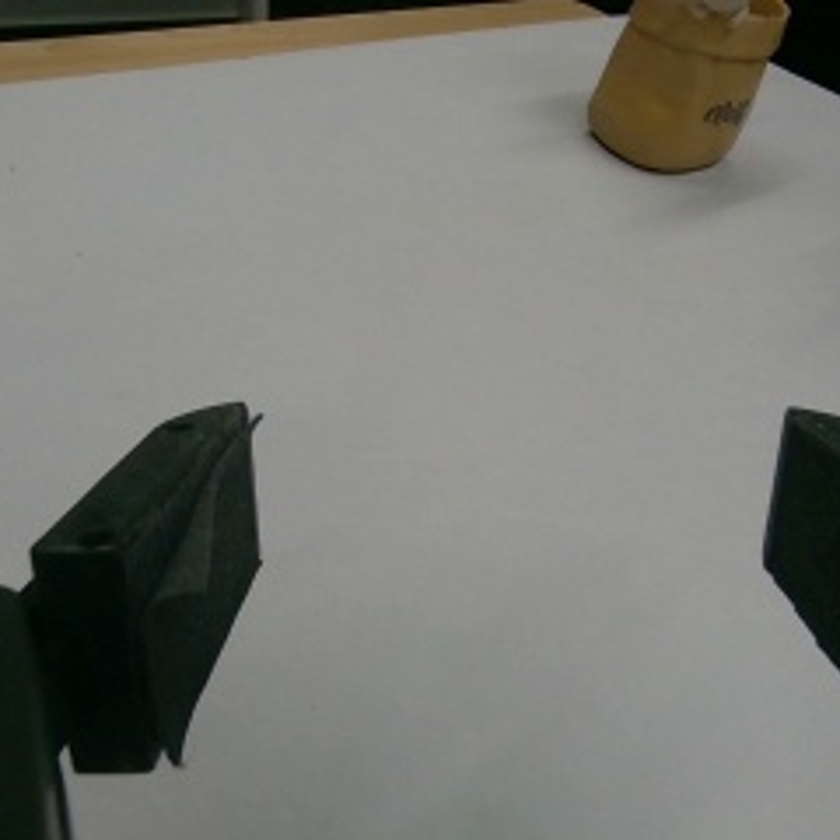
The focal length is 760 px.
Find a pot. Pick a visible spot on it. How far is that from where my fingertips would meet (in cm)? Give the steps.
Where the fingertips would meet: pixel (502, 470), depth ~ 11.4 cm
Pot: pixel (687, 89), depth ~ 36.6 cm
Forward = object depth - fingertip depth = 36.6 - 11.4 = 25.2 cm
Right of the fingertips ~ 11.1 cm
Down from the fingertips ~ -16.8 cm
Distance = sqrt(forward**2 + right**2 + down**2) = sqrt(25.2**2 + 11.1**2 + (-16.8)**2) = 32.3 cm
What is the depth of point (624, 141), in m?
0.389
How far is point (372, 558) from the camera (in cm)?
20.0
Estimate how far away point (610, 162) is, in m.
0.400
